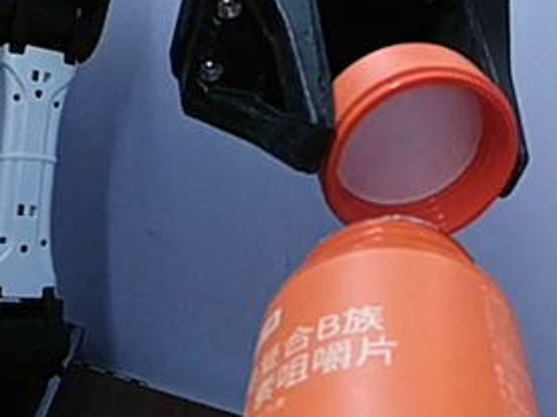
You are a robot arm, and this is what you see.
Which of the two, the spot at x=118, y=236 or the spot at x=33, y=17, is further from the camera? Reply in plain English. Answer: The spot at x=118, y=236 is deeper.
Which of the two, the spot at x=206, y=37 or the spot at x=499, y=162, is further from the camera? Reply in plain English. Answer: The spot at x=206, y=37 is deeper.
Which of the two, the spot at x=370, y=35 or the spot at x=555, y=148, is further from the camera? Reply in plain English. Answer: The spot at x=555, y=148 is deeper.
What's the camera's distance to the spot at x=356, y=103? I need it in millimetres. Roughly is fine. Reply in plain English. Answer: Estimated at 157 millimeters.
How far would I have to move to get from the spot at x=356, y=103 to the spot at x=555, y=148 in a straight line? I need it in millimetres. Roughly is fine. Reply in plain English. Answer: I get 633 millimeters.
